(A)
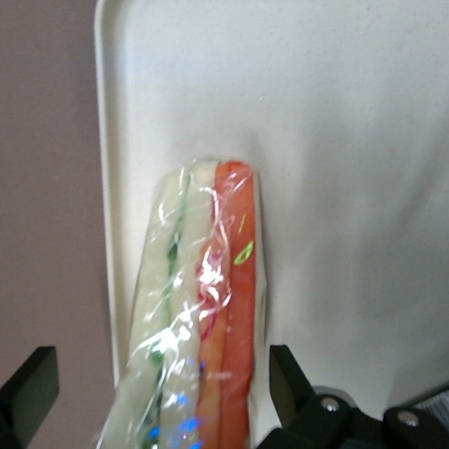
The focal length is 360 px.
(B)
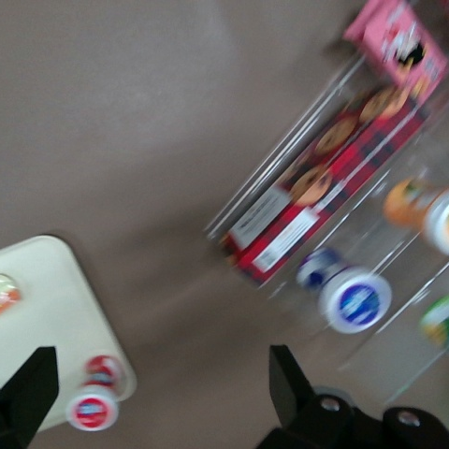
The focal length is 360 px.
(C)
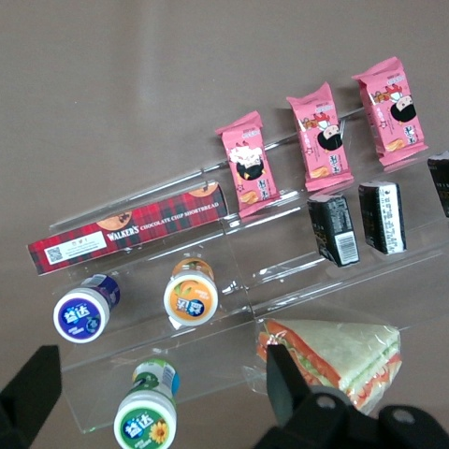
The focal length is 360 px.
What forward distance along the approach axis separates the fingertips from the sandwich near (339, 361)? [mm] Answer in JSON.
{"result_mm": 134}

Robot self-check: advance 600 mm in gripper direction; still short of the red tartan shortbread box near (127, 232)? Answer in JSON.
{"result": false}

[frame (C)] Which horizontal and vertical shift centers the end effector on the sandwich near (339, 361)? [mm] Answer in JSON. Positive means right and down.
{"right_mm": 133, "down_mm": 78}

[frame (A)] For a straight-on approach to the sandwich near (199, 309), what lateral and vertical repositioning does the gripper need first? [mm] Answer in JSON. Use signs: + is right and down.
{"right_mm": 14, "down_mm": -19}

